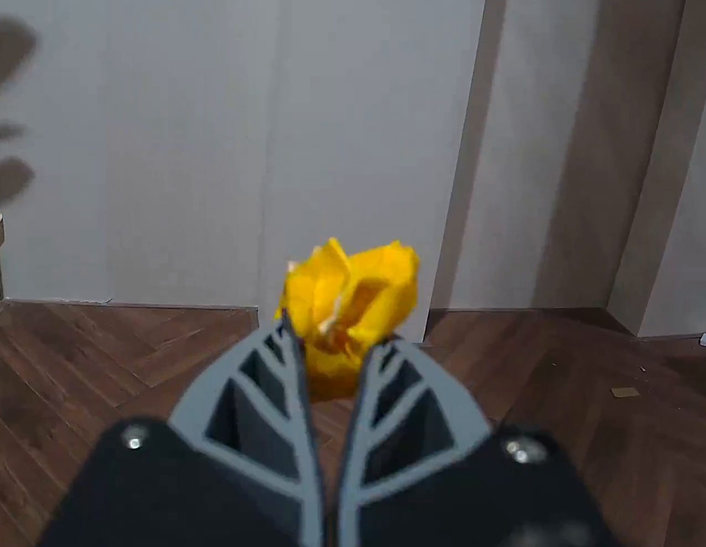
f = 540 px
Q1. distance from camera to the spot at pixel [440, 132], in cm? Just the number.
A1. 140

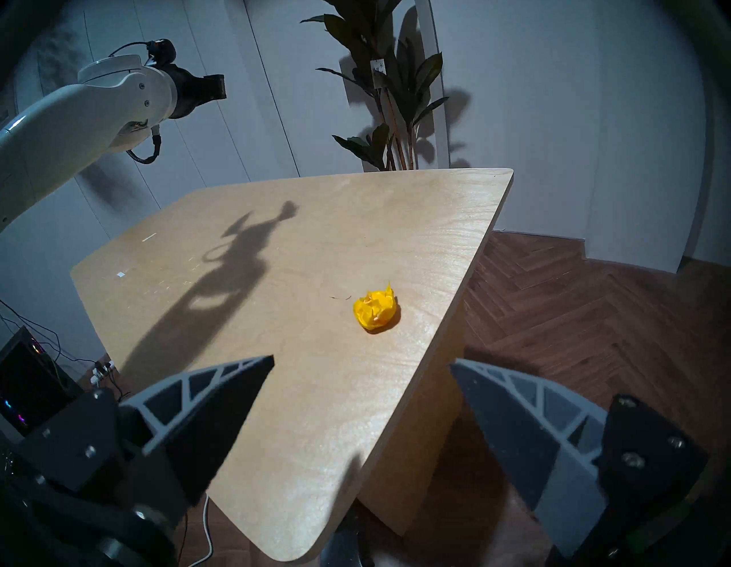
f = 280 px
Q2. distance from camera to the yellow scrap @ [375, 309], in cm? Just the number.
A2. 24

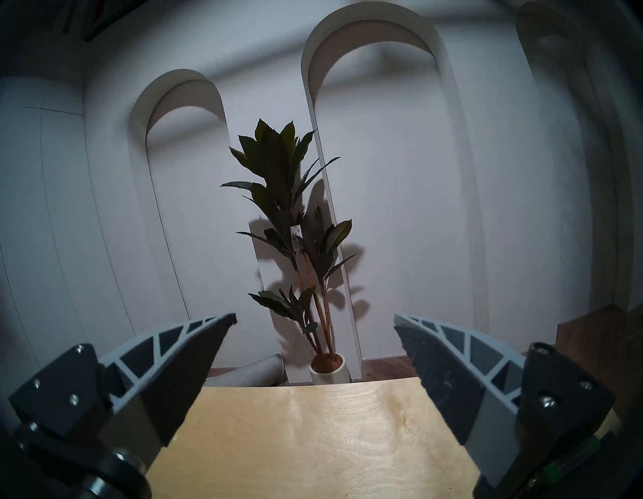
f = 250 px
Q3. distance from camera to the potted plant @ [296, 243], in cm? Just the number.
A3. 124

